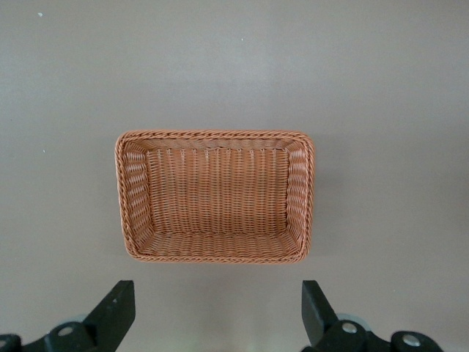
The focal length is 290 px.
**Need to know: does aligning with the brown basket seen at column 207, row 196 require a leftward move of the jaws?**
yep

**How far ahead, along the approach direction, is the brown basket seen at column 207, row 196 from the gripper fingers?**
15.4 inches

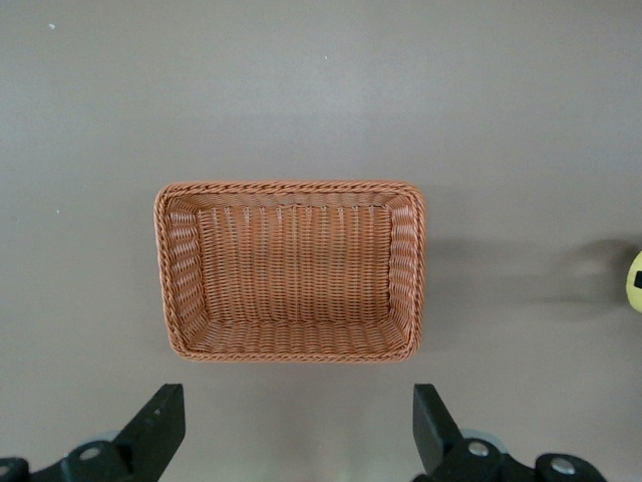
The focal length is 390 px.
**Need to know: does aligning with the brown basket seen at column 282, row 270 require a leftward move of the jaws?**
yep

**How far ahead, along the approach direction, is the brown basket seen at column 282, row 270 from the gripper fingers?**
15.5 inches

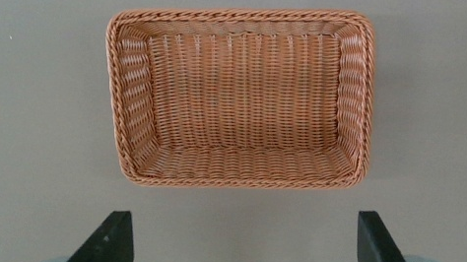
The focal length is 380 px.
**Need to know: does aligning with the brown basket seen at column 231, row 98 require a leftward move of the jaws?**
yep

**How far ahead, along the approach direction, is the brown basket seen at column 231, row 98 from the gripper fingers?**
15.4 inches

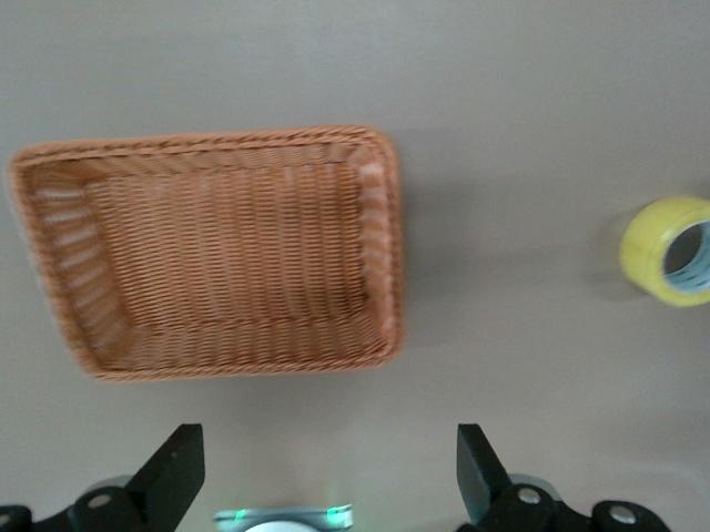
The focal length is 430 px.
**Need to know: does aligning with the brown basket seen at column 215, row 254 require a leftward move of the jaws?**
yep

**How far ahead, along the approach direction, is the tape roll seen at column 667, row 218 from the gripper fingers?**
10.9 inches

